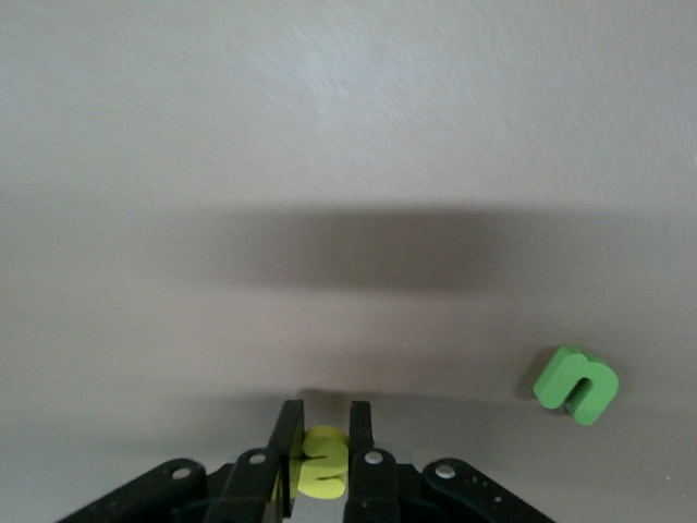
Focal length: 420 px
> In a NumPy image array indexed as img[row, col] with row 0 at the top, is the row index of the green letter seen at x=576, y=384 smaller than that of the yellow letter seen at x=323, y=463?
yes
> Turning the image 90 degrees clockwise, in which half would the green letter seen at x=576, y=384 land, top or bottom?
bottom
> In the camera's image, would moving the green letter seen at x=576, y=384 straight to the left head it toward the yellow letter seen at x=323, y=463?
yes
